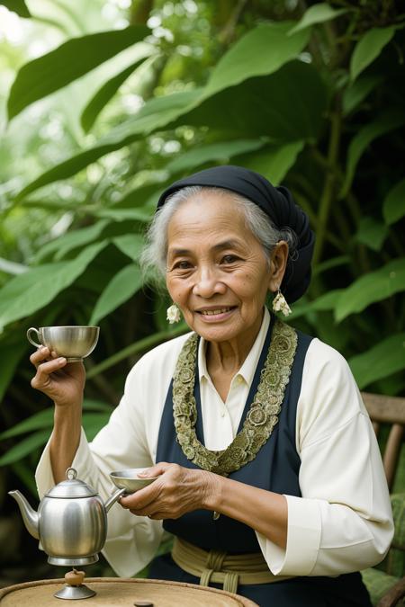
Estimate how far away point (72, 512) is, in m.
1.580
